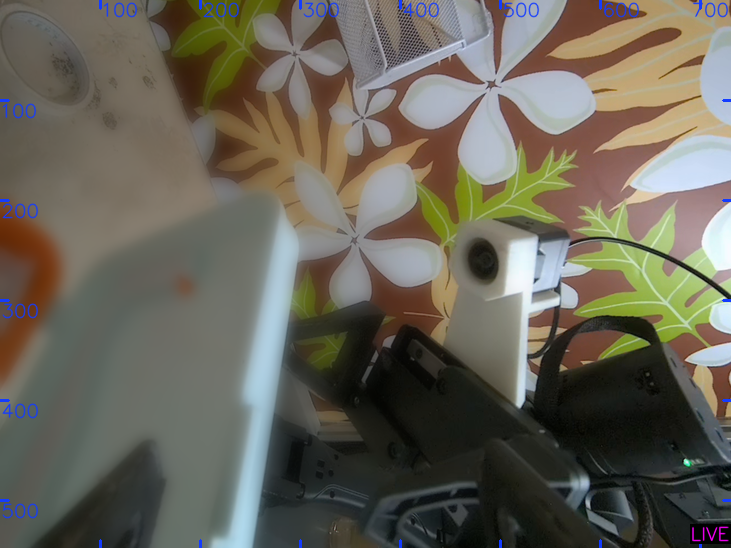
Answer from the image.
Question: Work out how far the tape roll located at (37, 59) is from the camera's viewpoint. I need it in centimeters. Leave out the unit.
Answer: 31.7

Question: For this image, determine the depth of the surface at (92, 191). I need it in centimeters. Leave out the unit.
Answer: 35.7

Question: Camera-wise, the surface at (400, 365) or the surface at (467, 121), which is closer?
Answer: surface at (400, 365)

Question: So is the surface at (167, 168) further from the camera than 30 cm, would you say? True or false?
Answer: True

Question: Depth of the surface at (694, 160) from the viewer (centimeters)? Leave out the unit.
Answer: 48.0

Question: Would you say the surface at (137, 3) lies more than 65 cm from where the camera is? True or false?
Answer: False

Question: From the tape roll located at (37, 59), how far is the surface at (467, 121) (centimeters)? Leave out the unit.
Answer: 49.1

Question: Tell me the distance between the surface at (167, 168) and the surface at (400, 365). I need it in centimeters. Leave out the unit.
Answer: 41.2

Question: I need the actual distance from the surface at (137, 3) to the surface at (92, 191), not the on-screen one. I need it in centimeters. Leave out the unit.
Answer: 27.7

